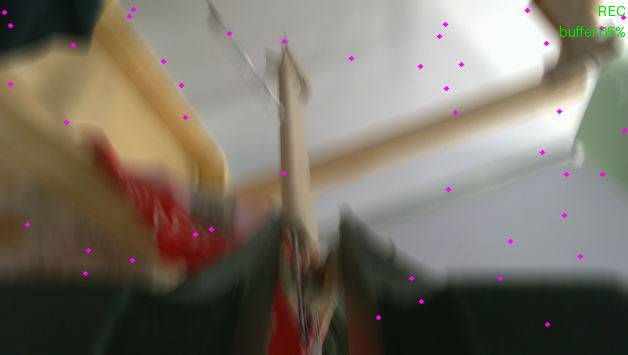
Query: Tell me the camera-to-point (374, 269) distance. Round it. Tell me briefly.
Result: Depth: 0.08 metres.
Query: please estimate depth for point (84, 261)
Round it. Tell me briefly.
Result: About 0.27 metres.
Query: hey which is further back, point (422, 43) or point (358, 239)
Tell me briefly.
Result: The more distant is point (422, 43).
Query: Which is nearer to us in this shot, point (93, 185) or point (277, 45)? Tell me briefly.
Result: Pretty sure it's point (93, 185).
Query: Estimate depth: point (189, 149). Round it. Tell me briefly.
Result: I'd estimate 0.52 metres.
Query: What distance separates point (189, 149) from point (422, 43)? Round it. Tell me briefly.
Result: My estimate is 0.47 metres.
